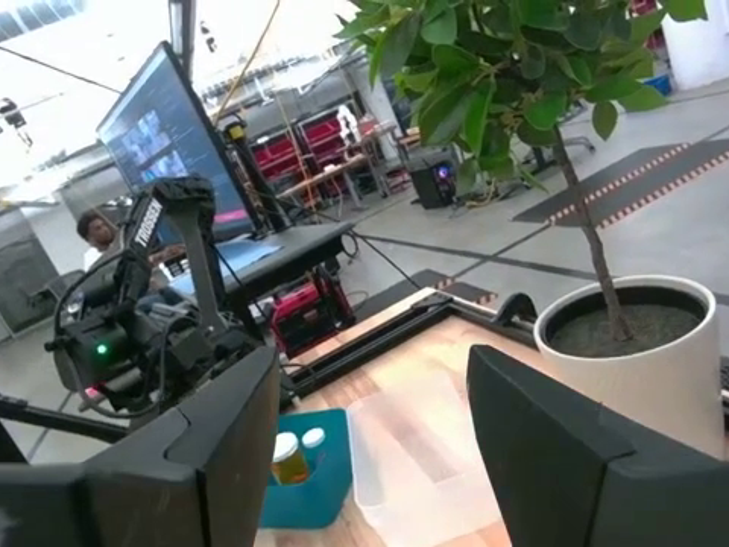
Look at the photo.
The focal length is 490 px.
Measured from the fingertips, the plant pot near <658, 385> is 34.4 centimetres away.
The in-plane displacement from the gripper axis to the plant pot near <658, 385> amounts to 23.4 centimetres to the right and 14.1 centimetres down.
